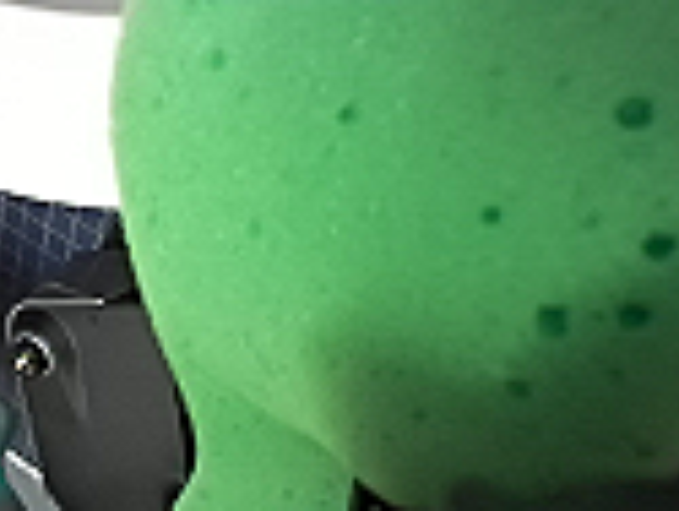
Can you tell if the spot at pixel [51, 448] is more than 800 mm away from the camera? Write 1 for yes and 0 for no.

0

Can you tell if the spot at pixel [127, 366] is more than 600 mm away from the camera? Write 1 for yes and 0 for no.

0

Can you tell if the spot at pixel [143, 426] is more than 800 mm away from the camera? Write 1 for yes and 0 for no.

0

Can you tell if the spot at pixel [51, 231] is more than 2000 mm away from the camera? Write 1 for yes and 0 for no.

0

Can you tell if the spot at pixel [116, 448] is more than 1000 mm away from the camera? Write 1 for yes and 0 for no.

0

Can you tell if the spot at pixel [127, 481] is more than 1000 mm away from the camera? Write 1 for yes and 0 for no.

0

